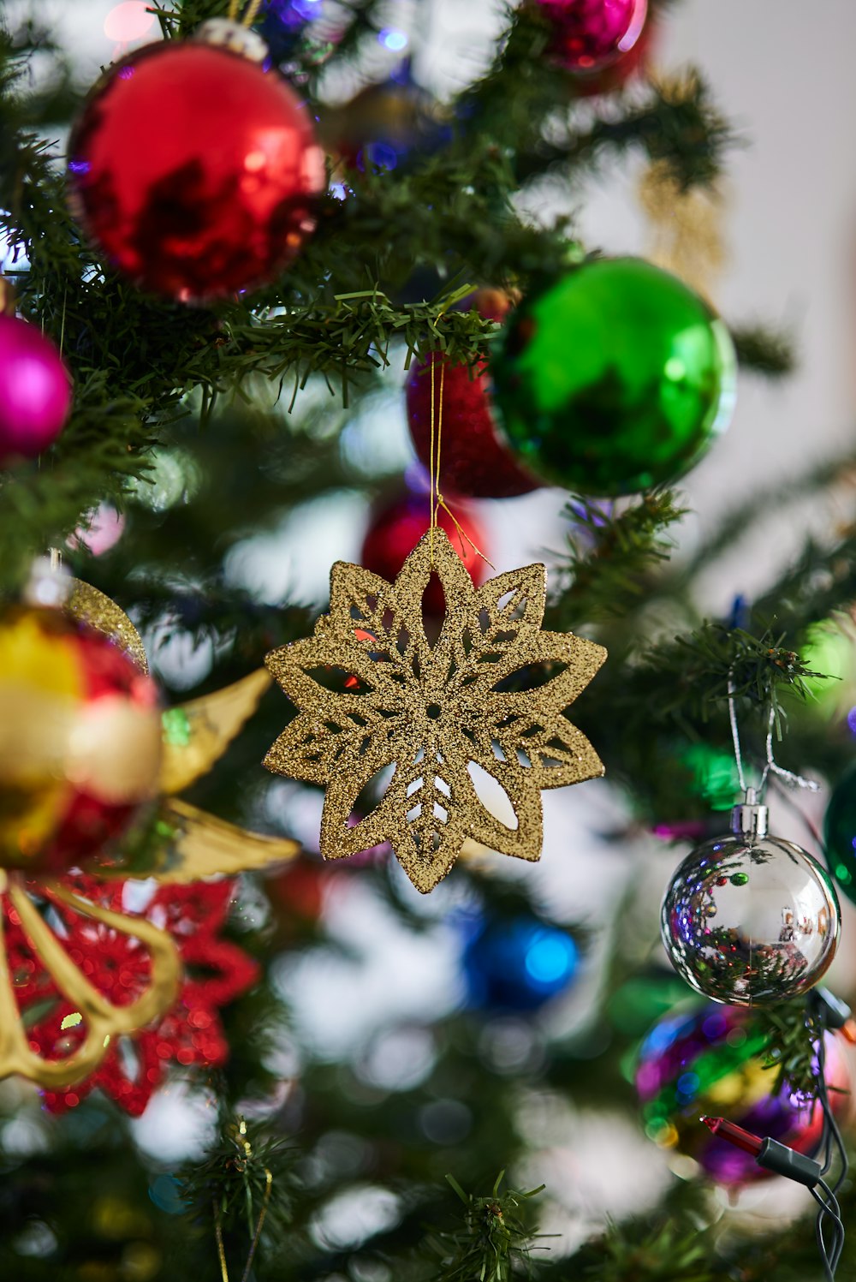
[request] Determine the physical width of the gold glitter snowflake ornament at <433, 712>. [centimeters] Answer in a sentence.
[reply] It measures about 10.4 centimetres.
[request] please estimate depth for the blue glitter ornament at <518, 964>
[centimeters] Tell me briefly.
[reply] 75.4 centimetres from the camera.
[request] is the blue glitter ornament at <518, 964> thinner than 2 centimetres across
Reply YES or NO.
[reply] NO
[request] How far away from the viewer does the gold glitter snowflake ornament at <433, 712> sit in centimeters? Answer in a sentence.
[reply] It's about 50.9 centimetres away.
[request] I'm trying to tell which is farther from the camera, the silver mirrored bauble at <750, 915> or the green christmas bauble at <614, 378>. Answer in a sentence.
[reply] It would be the silver mirrored bauble.
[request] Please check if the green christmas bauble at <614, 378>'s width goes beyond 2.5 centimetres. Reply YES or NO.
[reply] YES
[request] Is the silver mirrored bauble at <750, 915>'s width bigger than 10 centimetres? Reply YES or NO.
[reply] NO
